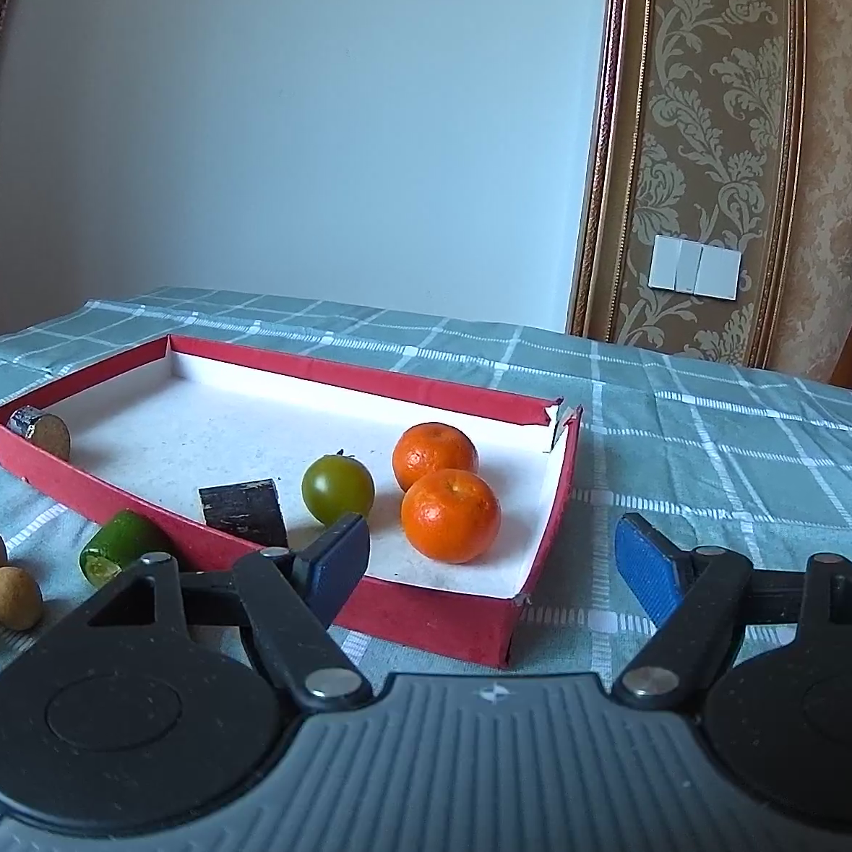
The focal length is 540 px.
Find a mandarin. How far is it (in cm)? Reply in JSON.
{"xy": [452, 514], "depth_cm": 22.5}
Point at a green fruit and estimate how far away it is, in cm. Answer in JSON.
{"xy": [336, 485], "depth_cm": 23.8}
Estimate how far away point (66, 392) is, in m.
0.280
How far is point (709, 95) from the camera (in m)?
0.779
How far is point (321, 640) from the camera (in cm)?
6.4
